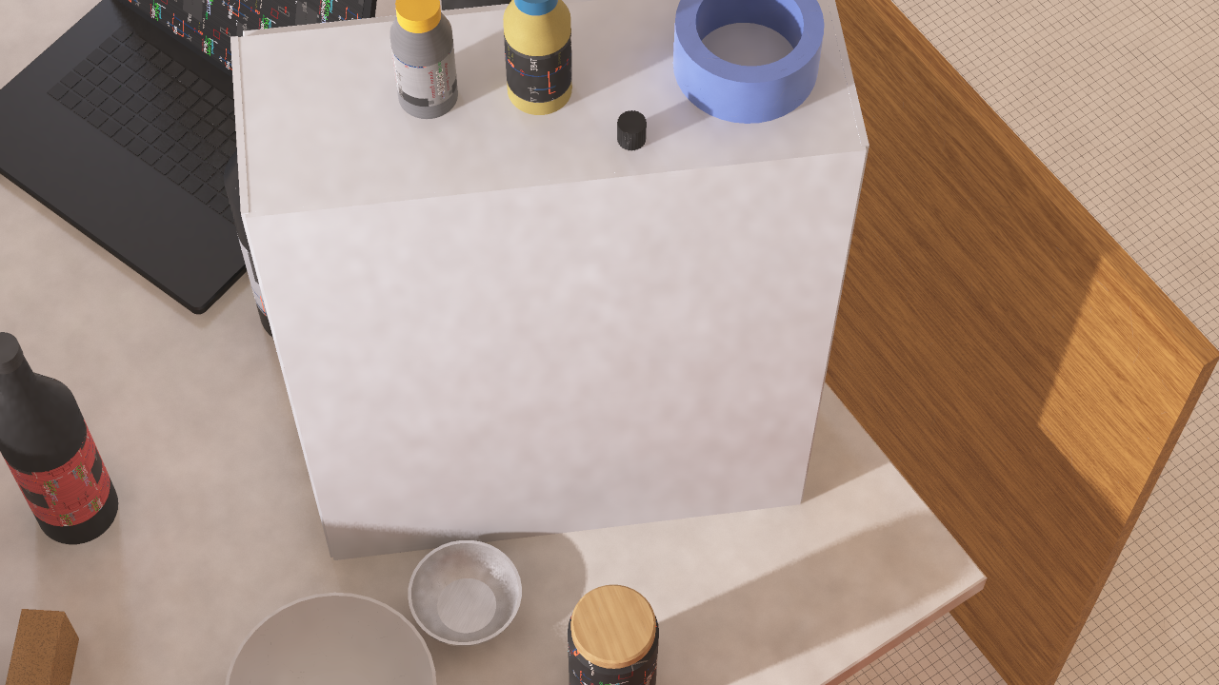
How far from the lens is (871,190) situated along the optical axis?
7.297 feet

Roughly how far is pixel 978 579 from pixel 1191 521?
0.803m

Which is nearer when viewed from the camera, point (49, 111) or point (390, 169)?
point (390, 169)

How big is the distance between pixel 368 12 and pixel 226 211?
0.262m

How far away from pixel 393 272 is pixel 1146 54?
1770mm

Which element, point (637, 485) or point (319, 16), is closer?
point (637, 485)

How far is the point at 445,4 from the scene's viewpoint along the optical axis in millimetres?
2040

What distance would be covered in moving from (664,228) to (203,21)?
0.836 metres

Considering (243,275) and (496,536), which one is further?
(243,275)

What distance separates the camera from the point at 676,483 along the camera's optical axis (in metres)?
1.954

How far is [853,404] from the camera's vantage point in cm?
256.1

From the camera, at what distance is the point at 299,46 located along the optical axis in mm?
1570

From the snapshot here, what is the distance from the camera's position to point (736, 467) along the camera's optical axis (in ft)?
6.370

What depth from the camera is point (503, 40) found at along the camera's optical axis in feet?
5.163

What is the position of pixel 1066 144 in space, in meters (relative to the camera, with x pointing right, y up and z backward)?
(0.628, 0.273, -2.979)

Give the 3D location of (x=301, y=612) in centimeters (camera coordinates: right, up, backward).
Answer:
(-27.4, -24.0, -192.4)

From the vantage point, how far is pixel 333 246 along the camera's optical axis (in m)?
1.543
